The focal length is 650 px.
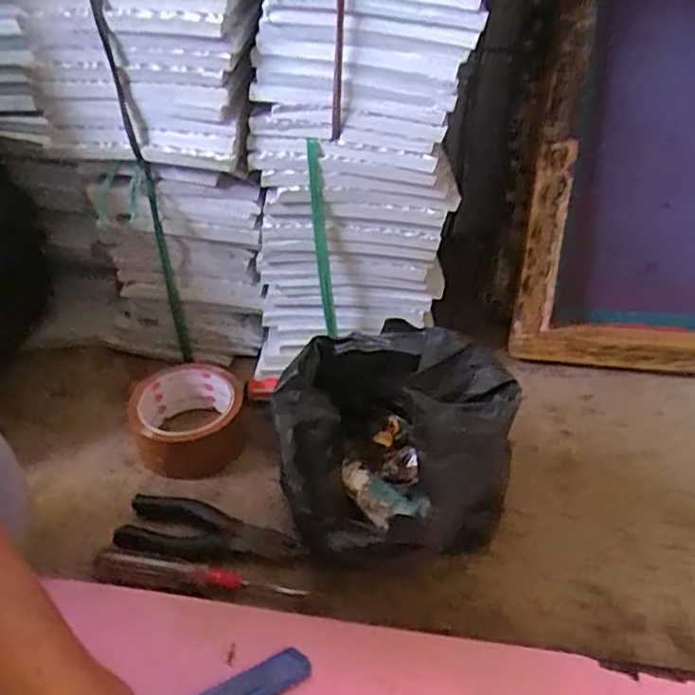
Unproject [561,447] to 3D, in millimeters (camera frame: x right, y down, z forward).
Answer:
(193, 90, 584)

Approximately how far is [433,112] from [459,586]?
0.35 meters

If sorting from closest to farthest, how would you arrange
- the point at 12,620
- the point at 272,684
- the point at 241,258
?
the point at 12,620
the point at 272,684
the point at 241,258

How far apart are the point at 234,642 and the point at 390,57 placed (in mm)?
417

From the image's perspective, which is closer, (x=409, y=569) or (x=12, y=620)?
(x=12, y=620)

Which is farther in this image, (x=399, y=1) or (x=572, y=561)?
(x=572, y=561)

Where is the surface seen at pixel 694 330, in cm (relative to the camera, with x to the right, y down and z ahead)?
(34.5, -1.6, 64.4)

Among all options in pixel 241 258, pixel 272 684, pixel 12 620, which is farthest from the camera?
pixel 241 258

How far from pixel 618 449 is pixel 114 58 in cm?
52.2

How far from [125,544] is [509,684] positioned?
11.39 inches

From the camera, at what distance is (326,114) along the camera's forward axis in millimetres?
495

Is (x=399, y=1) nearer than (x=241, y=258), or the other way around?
(x=399, y=1)

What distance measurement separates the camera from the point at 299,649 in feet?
1.38

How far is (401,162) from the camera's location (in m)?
0.51

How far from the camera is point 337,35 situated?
0.46 m

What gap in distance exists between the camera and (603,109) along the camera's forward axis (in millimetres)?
497

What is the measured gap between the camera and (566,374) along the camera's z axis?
25.36 inches

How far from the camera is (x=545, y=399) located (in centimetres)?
62.4

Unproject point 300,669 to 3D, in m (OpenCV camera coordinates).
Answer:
(-0.030, 0.204, 0.411)

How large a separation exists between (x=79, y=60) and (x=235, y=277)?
8.44 inches

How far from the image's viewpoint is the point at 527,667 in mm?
412

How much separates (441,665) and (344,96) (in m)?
0.40

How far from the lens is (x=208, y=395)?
0.60 meters
